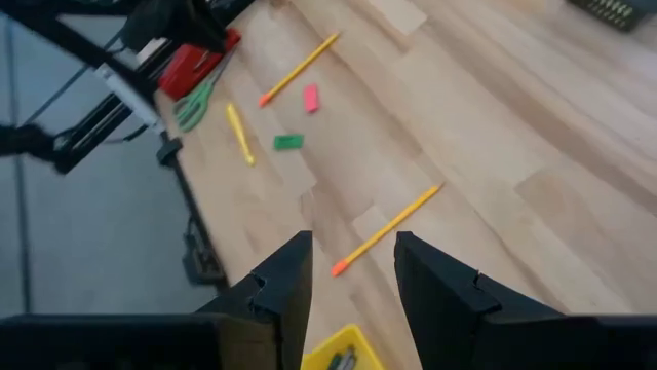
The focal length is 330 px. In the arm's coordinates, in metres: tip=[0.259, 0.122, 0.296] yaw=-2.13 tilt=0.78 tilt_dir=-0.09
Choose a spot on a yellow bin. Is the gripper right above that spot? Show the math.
Yellow bin: pixel (350, 337)
Spot straight below the gripper: (447, 283)
Gap right in the picture ≈ -0.108 m
Gap up in the picture ≈ -0.059 m
Picture right, in the arm's axes = (cos(yaw), sin(yaw)) = (cos(-2.13), sin(-2.13)) = (-0.531, -0.848)
Picture up, in the arm's axes = (-sin(yaw), cos(yaw)) = (0.848, -0.531)
Move = gap right × picture right + gap up × picture up = -0.108 × (-0.531, -0.848) + (-0.059) × (0.848, -0.531) = (0.007, 0.123) m
Goal = tip + move = (0.259, 0.122) + (0.007, 0.123) = (0.266, 0.245) m
Distance to move = √(0.007² + 0.123²) = 0.123 m
Lined up (within 0.02 m)? 0.123 ≥ 0.02, so no
